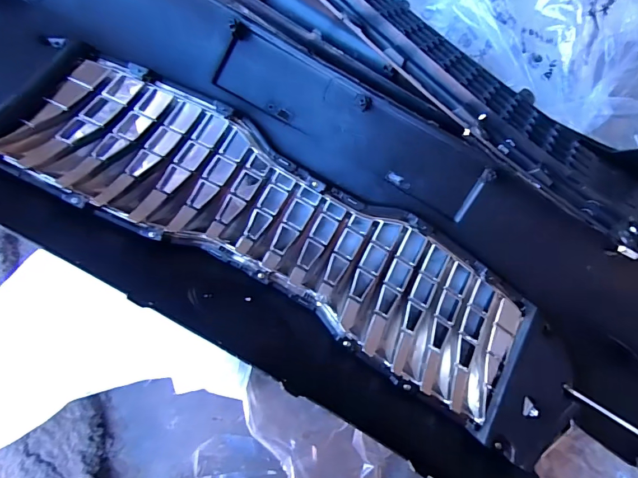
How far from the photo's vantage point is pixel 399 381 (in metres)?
0.509

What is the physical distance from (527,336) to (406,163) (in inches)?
11.15

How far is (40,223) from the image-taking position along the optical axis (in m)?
0.468

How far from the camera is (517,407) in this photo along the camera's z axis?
48.4cm

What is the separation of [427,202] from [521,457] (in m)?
0.340

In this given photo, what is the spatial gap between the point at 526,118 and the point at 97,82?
54.4cm

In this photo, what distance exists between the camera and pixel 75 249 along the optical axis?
465 mm

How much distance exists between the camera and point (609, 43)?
0.543m

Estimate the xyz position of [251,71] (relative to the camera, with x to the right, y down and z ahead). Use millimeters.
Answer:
(-92, -234, 573)

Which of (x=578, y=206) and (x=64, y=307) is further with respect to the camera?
(x=64, y=307)

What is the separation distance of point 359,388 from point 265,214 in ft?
0.839

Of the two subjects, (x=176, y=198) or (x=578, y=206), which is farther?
(x=176, y=198)

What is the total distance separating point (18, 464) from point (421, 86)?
2.281 ft

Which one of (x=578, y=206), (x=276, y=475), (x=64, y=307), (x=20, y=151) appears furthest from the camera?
(x=64, y=307)

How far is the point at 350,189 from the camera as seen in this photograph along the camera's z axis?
0.580m

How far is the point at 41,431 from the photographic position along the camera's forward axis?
555mm

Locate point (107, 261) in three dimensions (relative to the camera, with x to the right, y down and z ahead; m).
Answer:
(-0.232, 0.025, 0.475)

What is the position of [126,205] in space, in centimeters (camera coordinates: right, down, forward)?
(-23.8, -4.2, 53.3)

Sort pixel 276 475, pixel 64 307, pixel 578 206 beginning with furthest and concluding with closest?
1. pixel 64 307
2. pixel 276 475
3. pixel 578 206

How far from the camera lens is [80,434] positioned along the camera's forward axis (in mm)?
563

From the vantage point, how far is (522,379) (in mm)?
497

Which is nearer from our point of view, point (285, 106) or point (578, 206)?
point (578, 206)

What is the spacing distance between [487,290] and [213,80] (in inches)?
18.79
